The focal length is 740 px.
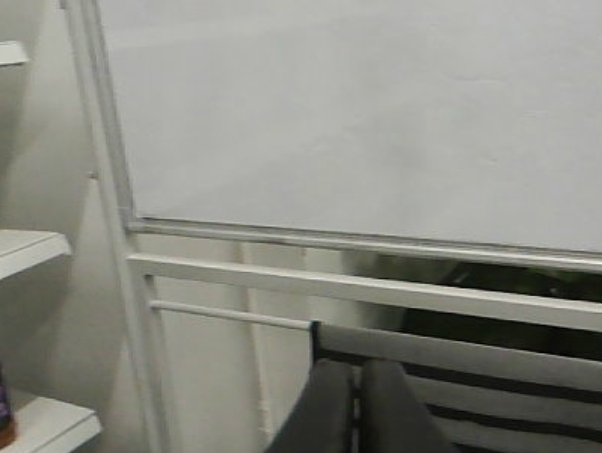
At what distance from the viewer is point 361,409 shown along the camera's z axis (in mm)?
101

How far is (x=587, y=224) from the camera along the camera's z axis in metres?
0.63

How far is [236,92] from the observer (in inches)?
30.46

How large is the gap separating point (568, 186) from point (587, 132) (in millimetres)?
50

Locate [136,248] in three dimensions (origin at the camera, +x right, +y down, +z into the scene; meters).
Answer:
(-0.199, 0.027, 0.922)

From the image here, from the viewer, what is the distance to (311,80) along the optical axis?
2.377 feet

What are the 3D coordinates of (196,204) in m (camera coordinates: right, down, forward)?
(-0.117, -0.024, 0.847)

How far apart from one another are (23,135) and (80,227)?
209 millimetres

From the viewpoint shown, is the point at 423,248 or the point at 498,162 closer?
the point at 498,162

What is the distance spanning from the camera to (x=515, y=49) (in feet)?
2.03

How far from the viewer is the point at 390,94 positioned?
2.255 feet

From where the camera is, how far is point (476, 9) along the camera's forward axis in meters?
0.62

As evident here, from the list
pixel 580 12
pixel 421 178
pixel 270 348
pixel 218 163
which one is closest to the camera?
pixel 580 12

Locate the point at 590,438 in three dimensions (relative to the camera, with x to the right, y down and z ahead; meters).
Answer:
(0.265, 0.195, 0.669)

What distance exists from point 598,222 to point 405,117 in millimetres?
196

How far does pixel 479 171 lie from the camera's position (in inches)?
26.24

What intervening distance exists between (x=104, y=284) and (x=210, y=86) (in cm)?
80.8

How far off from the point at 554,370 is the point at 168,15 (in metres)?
0.52

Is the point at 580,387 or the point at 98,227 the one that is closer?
the point at 580,387

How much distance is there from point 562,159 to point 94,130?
52.3cm

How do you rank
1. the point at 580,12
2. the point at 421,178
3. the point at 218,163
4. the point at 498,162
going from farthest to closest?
the point at 218,163, the point at 421,178, the point at 498,162, the point at 580,12

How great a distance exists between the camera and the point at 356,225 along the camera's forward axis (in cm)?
74.9

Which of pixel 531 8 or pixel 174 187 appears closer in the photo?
pixel 531 8
